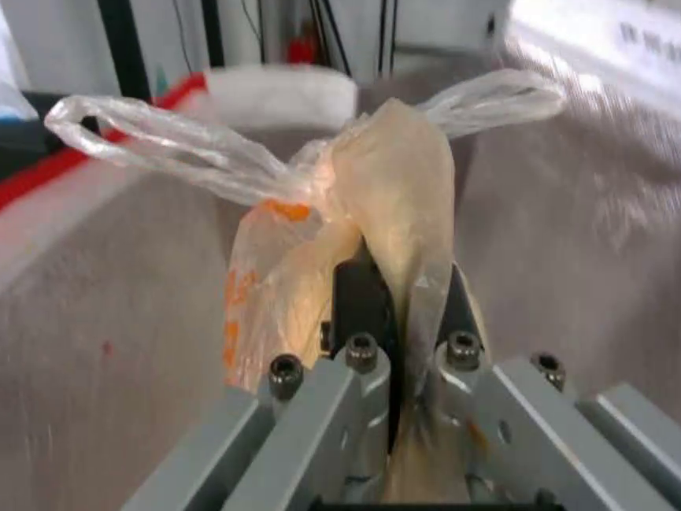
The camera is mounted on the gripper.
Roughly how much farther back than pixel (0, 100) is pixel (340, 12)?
2.127 metres
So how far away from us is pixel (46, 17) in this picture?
0.667 metres
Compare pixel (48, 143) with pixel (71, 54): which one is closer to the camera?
pixel (48, 143)
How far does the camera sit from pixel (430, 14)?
2.784 metres
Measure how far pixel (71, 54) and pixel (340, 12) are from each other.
2.281 metres
